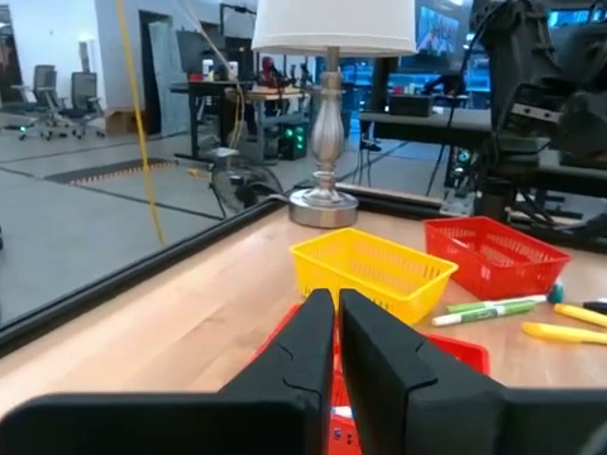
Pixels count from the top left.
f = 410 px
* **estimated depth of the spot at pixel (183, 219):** 10 ft
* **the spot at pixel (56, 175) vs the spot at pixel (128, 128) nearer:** the spot at pixel (56, 175)
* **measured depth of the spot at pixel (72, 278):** 7 ft
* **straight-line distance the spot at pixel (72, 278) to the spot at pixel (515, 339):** 7 ft
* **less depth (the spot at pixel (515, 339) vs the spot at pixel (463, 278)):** the spot at pixel (515, 339)
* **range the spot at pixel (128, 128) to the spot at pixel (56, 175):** 6 ft
